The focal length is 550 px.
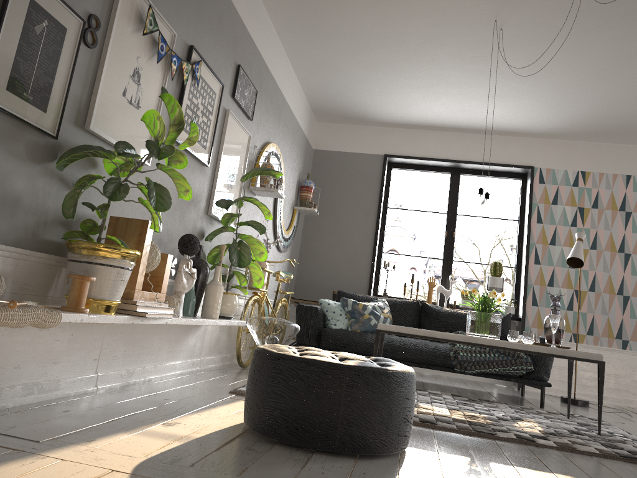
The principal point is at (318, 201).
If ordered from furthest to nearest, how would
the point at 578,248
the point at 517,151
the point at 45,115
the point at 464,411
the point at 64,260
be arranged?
the point at 517,151, the point at 578,248, the point at 464,411, the point at 64,260, the point at 45,115

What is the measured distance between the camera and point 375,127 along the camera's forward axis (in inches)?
283

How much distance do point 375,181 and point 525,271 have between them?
82.4 inches

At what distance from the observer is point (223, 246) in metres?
3.69

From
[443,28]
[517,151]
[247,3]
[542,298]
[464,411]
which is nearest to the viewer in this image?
[464,411]

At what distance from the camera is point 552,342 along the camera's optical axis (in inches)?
159

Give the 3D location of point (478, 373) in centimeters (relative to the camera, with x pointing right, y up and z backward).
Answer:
(138, -149, -475)

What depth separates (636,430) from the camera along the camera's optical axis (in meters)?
4.05

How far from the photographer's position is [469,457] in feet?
7.72

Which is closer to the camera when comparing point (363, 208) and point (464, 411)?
point (464, 411)

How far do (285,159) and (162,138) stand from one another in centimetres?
347

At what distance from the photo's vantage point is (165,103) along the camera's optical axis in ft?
7.54

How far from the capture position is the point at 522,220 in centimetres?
682

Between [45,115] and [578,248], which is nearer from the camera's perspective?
[45,115]

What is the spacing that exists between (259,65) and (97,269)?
9.63 ft

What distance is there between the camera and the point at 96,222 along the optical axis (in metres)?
2.35

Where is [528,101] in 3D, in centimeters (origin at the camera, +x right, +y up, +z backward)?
(222, 105, -583)

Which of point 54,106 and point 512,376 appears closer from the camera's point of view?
point 54,106

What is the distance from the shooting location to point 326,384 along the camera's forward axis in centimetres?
208

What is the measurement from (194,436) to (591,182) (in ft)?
19.6

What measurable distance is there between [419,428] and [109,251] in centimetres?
182

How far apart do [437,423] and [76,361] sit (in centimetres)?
188

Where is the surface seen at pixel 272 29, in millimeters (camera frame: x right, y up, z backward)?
(-416, 1564, -5011)
